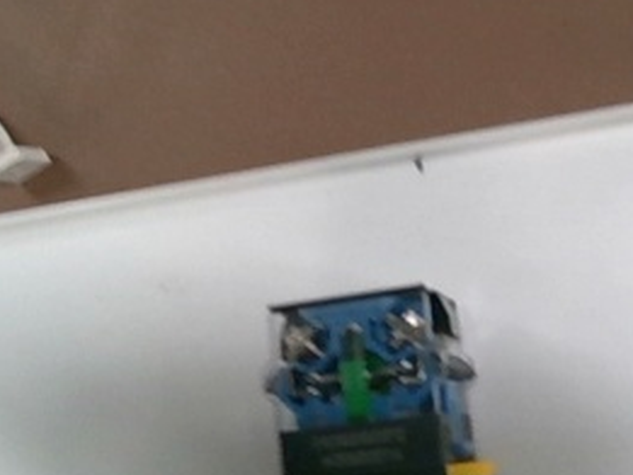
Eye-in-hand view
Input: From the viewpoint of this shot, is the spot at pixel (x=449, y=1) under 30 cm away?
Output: No.
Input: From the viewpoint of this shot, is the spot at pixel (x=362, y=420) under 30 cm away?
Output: Yes.
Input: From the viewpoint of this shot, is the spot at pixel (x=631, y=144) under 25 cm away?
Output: Yes.
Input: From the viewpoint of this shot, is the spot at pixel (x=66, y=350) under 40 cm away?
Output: Yes.
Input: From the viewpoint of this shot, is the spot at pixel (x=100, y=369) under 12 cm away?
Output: No.
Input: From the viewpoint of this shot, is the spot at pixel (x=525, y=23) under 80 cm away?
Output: Yes.
